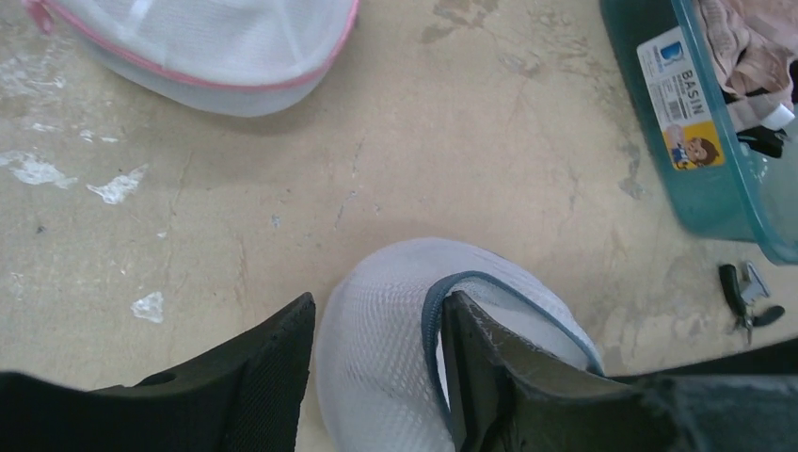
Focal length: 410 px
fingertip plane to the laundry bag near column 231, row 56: 9 centimetres
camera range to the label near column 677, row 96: 36 centimetres
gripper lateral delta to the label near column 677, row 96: right: 25 centimetres
